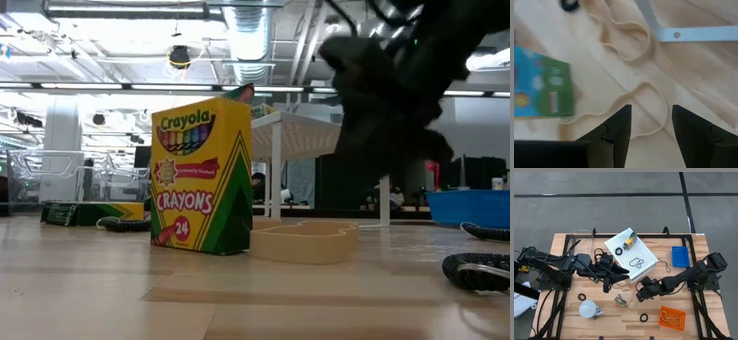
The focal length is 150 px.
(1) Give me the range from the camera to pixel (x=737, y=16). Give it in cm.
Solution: 13.7 centimeters.
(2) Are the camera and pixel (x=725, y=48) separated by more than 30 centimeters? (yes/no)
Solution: No.
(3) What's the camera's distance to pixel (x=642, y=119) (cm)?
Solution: 16.2 centimeters.
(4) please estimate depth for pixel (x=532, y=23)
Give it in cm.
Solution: 26.6 centimeters.
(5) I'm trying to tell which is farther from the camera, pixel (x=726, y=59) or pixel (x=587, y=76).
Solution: Pixel (x=587, y=76).
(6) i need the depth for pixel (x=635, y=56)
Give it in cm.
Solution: 17.6 centimeters.
